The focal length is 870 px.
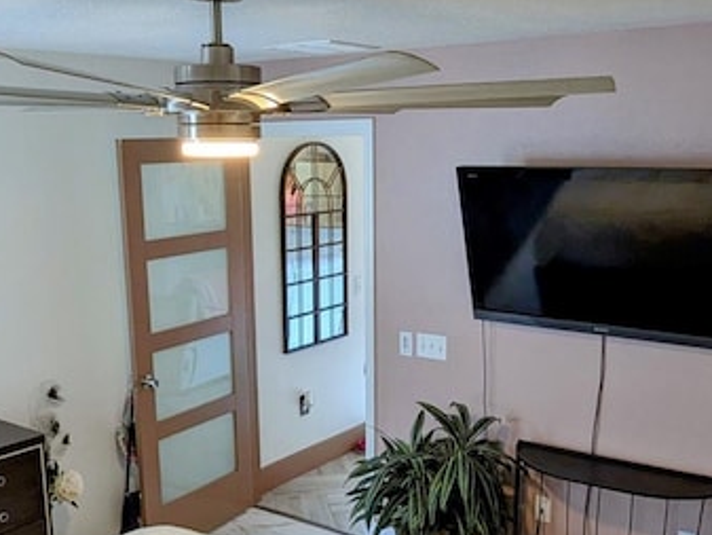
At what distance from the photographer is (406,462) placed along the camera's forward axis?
12.2 feet

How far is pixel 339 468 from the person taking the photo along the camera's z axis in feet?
17.7

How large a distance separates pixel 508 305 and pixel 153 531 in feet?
5.66

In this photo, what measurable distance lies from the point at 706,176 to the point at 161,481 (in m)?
2.73

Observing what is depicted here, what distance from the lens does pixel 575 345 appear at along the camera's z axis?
3.66 m

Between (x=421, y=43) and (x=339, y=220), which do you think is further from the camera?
(x=339, y=220)

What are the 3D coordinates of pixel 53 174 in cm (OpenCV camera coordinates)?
(-129, -40, 365)

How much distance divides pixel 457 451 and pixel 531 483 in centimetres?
41

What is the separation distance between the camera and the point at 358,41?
3257 mm

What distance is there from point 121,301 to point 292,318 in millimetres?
1410

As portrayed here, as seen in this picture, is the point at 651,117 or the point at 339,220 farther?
the point at 339,220

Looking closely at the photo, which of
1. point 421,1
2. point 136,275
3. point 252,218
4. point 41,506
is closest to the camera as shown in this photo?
point 421,1

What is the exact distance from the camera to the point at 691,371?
3.43m

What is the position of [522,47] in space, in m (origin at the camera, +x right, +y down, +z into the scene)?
(0.64, -0.85, 3.62)

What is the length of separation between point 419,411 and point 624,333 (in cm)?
104

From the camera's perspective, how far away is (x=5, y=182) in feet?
11.4

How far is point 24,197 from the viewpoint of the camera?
3549 millimetres

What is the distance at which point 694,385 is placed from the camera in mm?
3435

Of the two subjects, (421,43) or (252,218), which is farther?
(252,218)

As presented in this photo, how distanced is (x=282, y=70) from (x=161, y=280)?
1.15 metres

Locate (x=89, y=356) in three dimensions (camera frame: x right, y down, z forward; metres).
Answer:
(-1.22, 0.40, 3.86)

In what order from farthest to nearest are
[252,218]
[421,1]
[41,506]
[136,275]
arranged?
[252,218] > [136,275] > [41,506] > [421,1]

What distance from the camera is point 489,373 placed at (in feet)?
12.8
